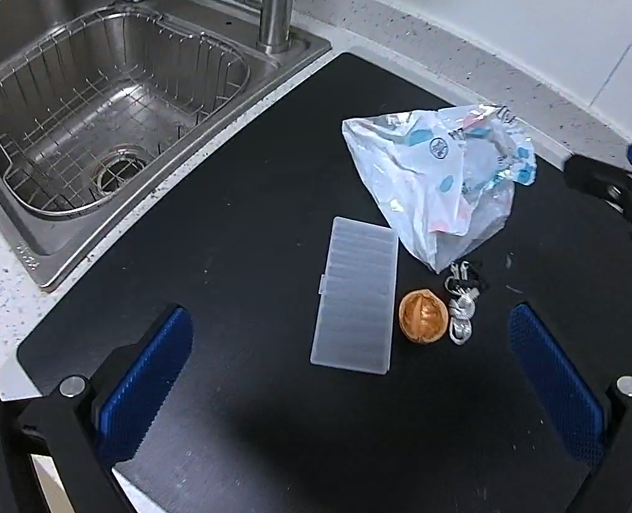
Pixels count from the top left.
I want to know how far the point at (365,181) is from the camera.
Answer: Roughly 29.8 cm.
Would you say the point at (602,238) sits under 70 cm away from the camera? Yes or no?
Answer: Yes.
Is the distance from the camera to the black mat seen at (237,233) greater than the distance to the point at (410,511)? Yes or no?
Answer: Yes.
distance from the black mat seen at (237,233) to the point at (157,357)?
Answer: Roughly 18.5 cm.
